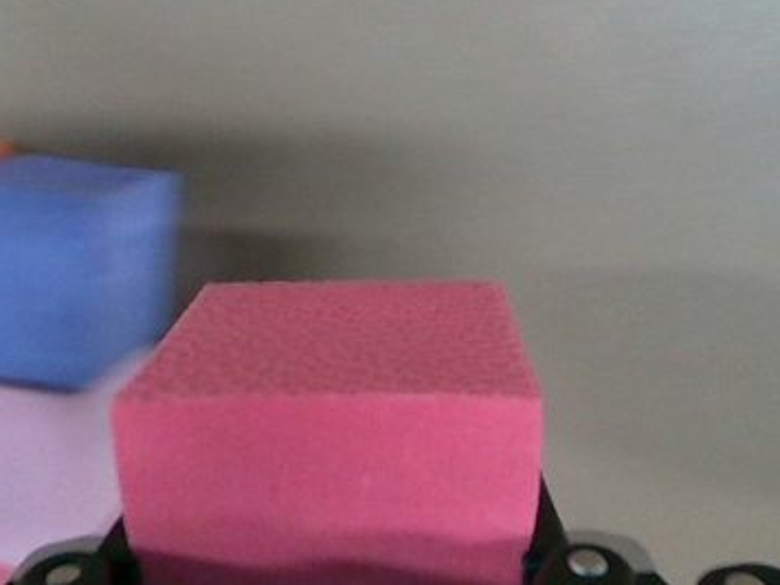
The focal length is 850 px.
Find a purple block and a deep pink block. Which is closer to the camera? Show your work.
Purple block: at (1, 467), depth ≈ 26.6 cm
Deep pink block: at (328, 440), depth ≈ 12.2 cm
Comparison: 12.2 < 26.6
Closer: deep pink block
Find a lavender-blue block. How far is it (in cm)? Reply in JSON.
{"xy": [45, 251], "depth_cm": 25.9}
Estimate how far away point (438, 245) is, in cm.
30.4
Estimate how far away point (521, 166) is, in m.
0.298
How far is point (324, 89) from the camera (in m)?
0.303
